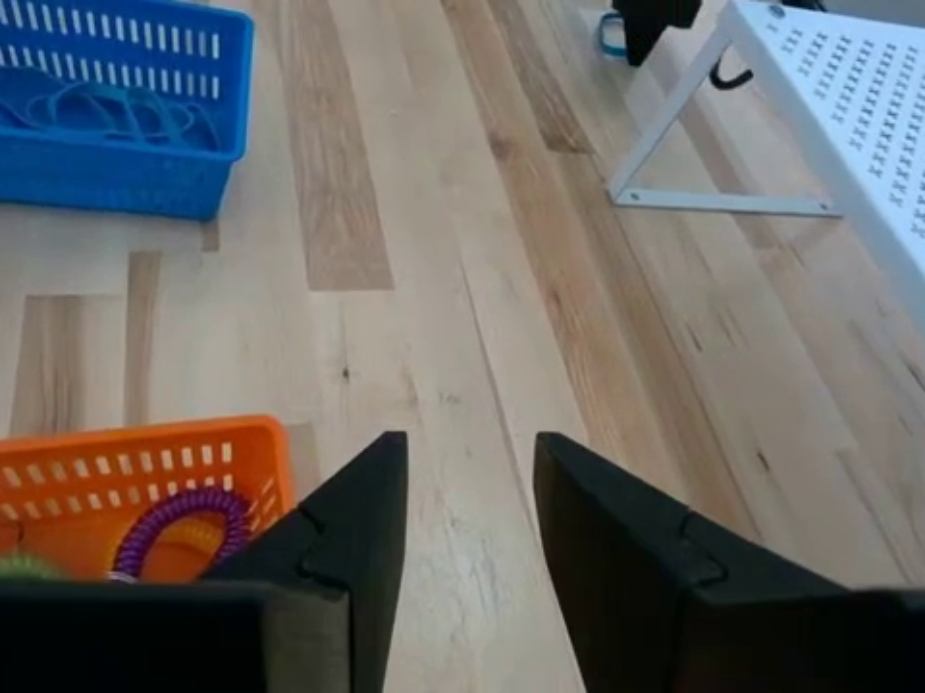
> If we only count the gripper's forward direction, how far is the blue basket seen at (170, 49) from the fingertips?
It's 28.7cm.
> If we only count the gripper's forward direction, how far is the white perforated stand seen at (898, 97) from the fingertips?
It's 22.9cm.
> If we only count the gripper's forward direction, how far is the purple coil from the fingertips?
It's 10.9cm.
> What would it take, sideways and vertically, for the arm to point at the blue basket?
14.7cm to the left and 9.0cm up, roughly.
> Looking at the image, how far left or right of the fingertips is the white perforated stand?
It's 22.3cm to the right.
> Which horizontal and vertical shift centers the end effector on the purple coil?
I'd say 8.8cm to the left and 8.3cm down.
